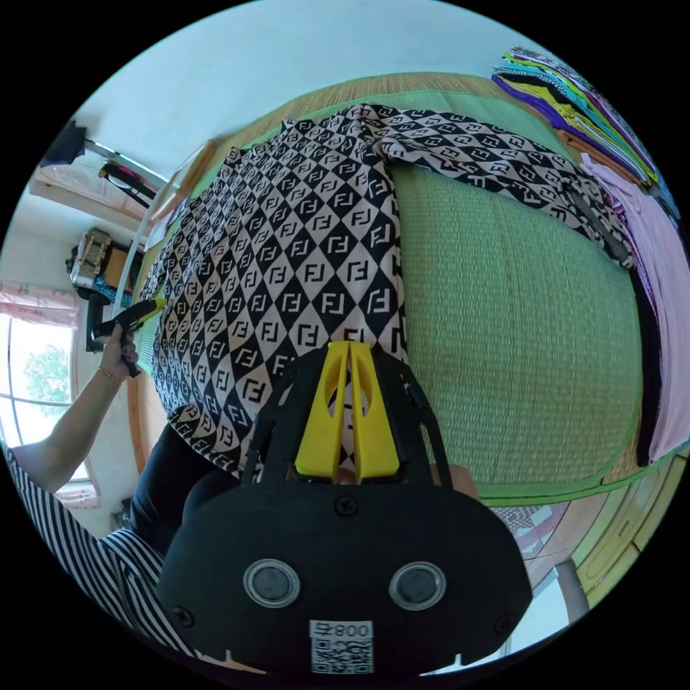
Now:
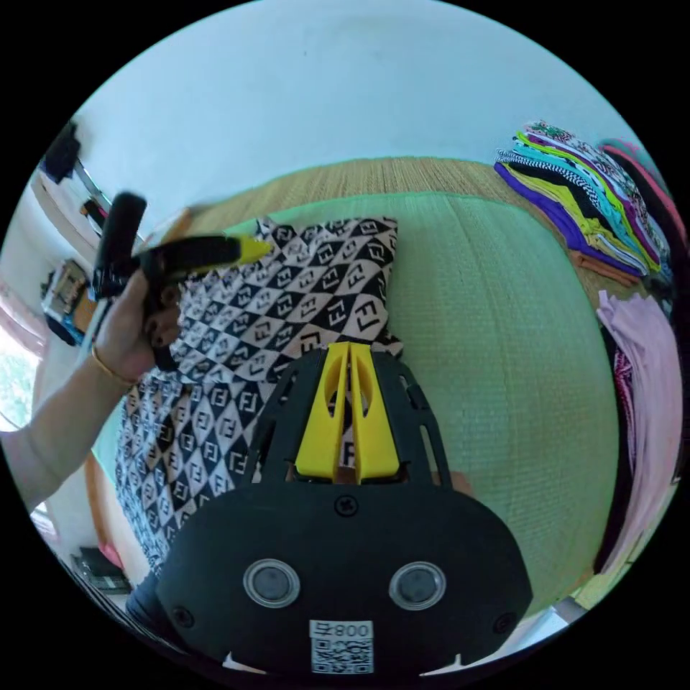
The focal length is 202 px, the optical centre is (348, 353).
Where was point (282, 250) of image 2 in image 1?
[302, 135]
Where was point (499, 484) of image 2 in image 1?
[498, 244]
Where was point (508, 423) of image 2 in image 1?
[496, 201]
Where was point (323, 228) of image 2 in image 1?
[335, 116]
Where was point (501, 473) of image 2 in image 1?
[498, 235]
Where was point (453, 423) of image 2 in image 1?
[442, 196]
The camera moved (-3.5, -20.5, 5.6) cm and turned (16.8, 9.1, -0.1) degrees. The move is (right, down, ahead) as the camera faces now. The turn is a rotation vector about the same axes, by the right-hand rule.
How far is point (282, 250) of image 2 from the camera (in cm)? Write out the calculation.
Same point in image 1: (302, 135)
Lens distortion: too large to triangulate
Depth by eye ≈ 36.2 cm
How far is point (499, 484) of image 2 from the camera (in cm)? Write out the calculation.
Same point in image 1: (498, 244)
Lens distortion: too large to triangulate
Depth by eye ≈ 15.8 cm
